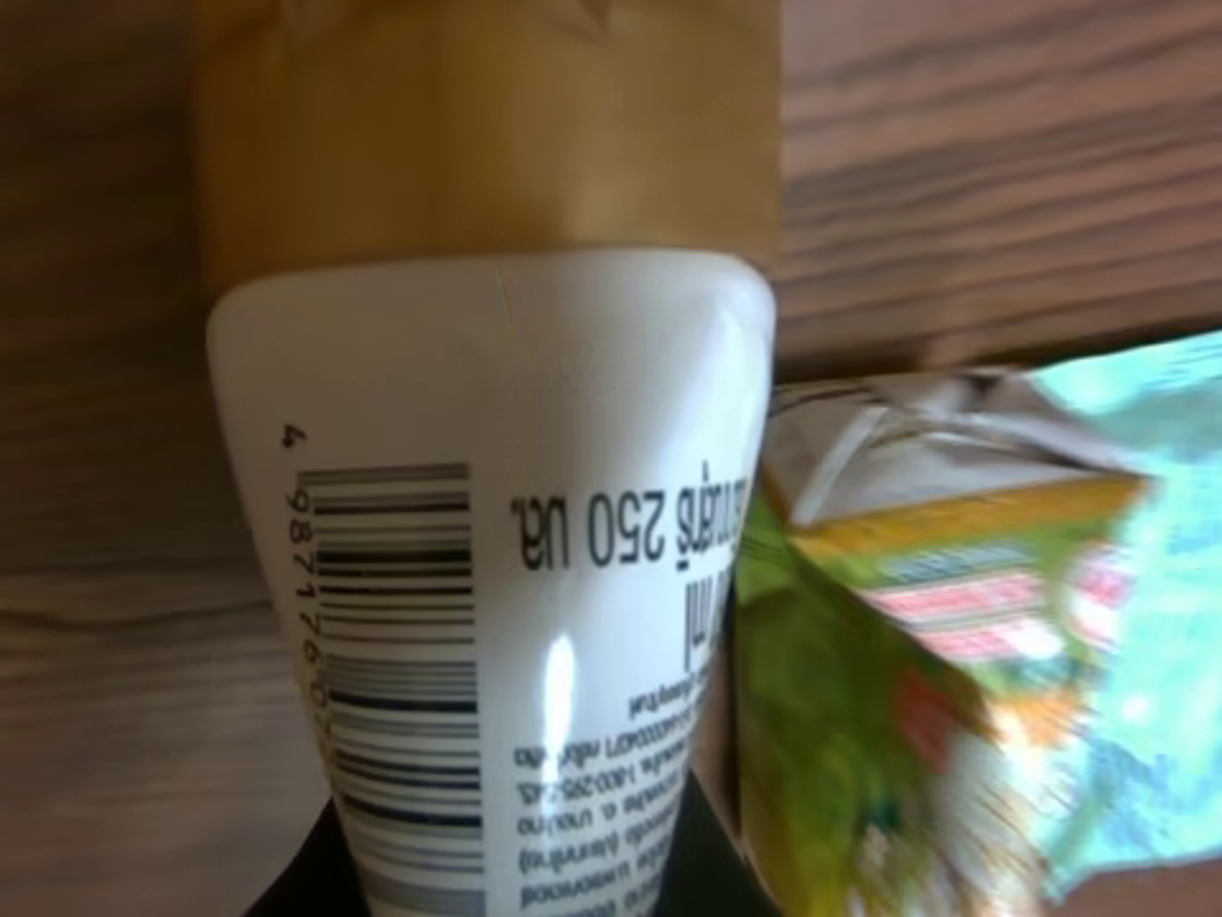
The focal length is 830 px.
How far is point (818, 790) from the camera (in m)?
0.148
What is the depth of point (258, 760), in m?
0.183
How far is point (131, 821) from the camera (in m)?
0.185
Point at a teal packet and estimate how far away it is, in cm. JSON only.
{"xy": [1190, 765], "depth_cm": 17.8}
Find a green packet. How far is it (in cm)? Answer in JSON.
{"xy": [935, 584], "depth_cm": 11.4}
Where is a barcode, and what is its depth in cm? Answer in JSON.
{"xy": [390, 510], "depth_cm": 5.7}
